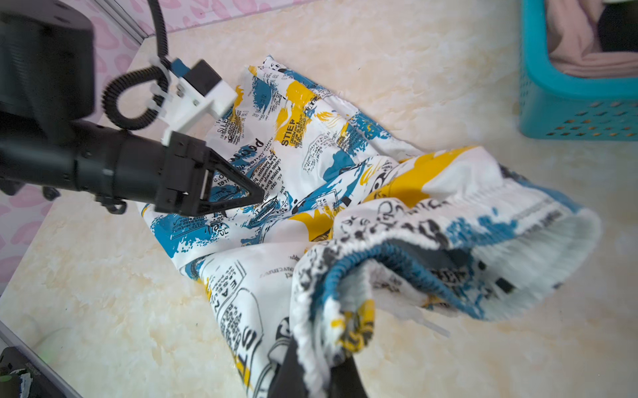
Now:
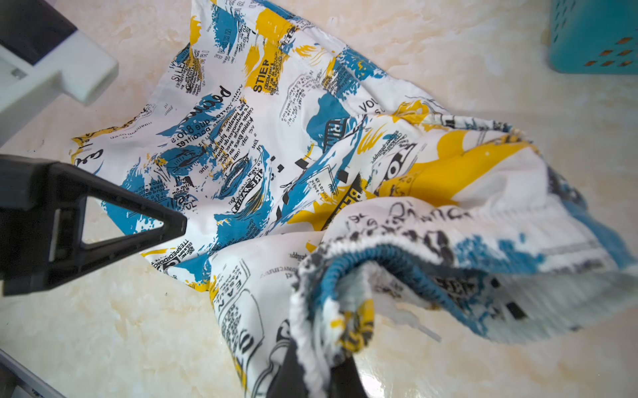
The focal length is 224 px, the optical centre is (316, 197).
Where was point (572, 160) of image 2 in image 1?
hidden
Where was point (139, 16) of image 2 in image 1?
hidden
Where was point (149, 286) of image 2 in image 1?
[183, 317]
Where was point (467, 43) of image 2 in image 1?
[450, 112]
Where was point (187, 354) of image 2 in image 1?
[213, 381]
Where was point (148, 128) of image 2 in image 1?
hidden
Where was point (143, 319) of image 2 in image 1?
[176, 347]
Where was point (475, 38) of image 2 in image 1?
[457, 108]
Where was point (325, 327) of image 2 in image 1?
moved
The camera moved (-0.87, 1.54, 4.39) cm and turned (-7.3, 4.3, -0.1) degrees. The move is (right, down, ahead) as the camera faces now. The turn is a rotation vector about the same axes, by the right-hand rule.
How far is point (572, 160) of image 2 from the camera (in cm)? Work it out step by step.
Same point in image 1: hidden, so can't triangulate
Estimated depth ≈ 18.3 cm
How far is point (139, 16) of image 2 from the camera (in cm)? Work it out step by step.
Same point in image 1: hidden, so can't triangulate
Estimated depth ≈ 38.8 cm
